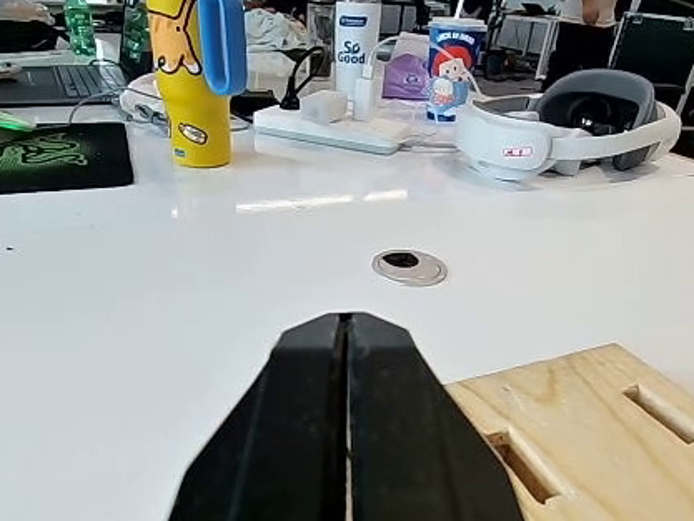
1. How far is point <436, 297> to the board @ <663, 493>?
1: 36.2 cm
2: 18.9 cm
2
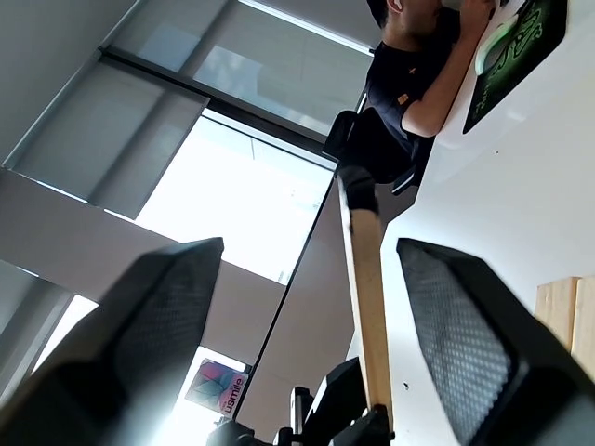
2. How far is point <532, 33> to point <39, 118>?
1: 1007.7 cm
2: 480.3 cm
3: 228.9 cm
3
